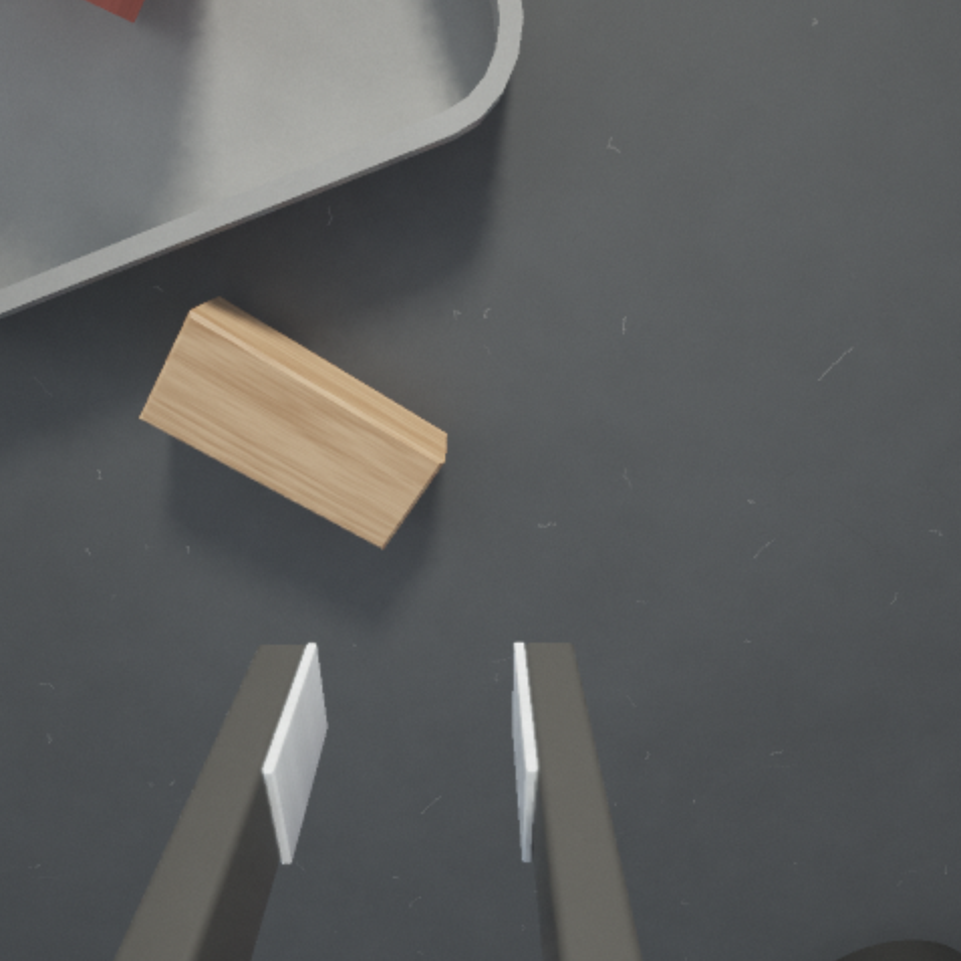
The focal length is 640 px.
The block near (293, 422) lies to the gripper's left.
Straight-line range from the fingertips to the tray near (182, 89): 16 cm.
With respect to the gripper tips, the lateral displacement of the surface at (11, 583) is 16 cm left.
